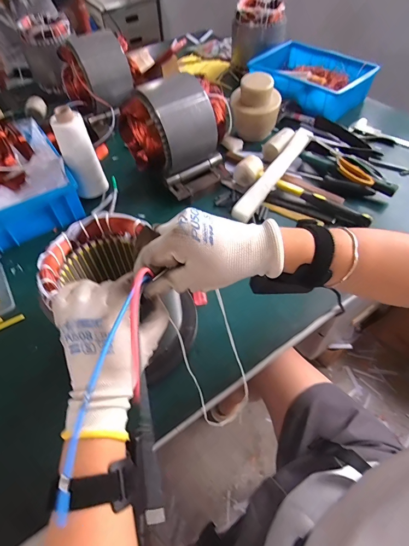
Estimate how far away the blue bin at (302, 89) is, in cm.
89.0
